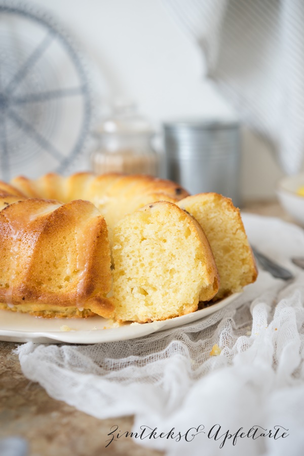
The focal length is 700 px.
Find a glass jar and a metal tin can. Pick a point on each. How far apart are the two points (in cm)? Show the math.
Glass jar: pixel (124, 144), depth ≈ 83.2 cm
Metal tin can: pixel (203, 156), depth ≈ 83.0 cm
Difference in the image plane ≈ 9.5 cm
Depth difference = 83.2 − 83.0 = 0.2 cm
Distance = √(difference in the image plane² + depth difference²) = √(9.5² + 0.2²) = 9.5 cm
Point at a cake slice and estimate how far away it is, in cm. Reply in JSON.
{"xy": [161, 264], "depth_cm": 54.1}
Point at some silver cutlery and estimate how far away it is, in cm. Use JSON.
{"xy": [272, 266], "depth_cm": 64.6}
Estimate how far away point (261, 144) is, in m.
0.92
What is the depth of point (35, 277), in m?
0.54
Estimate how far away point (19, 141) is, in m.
0.91
